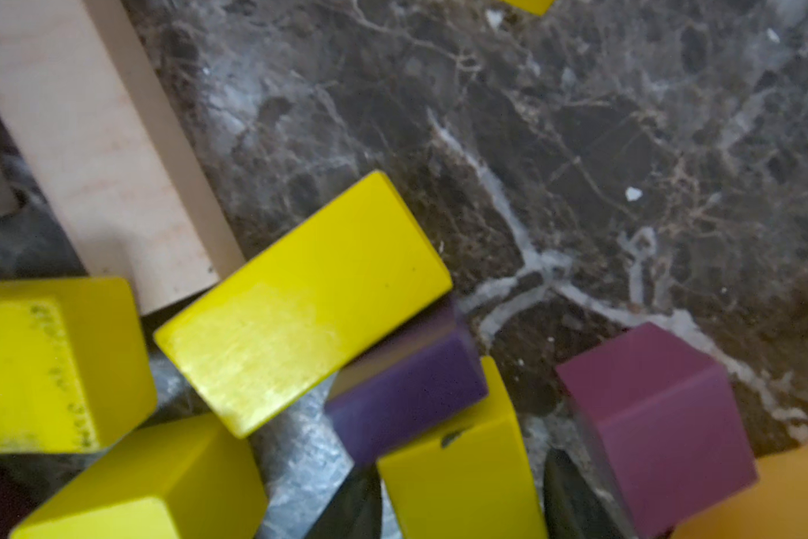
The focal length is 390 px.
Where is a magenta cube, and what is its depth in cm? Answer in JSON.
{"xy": [658, 418], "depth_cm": 8.2}
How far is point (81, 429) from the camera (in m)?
0.073
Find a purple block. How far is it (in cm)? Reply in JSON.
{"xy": [407, 394], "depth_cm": 7.5}
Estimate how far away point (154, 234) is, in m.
0.081
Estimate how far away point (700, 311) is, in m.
0.111
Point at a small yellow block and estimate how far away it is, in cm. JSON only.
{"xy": [461, 507], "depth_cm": 7.8}
